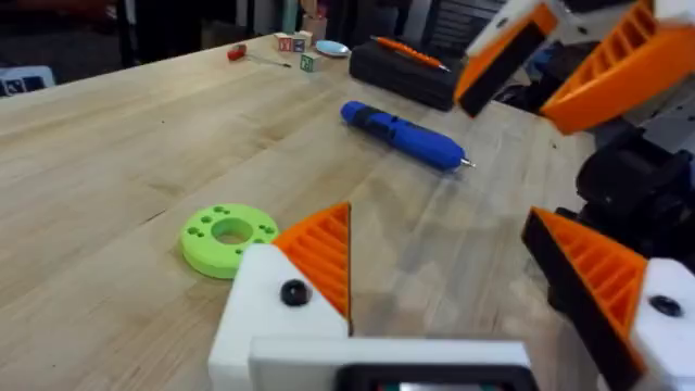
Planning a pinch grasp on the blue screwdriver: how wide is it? Approx. 4.5 cm.
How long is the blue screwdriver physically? Approx. 22.3 cm.
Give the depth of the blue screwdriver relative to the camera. Approx. 58.4 cm.
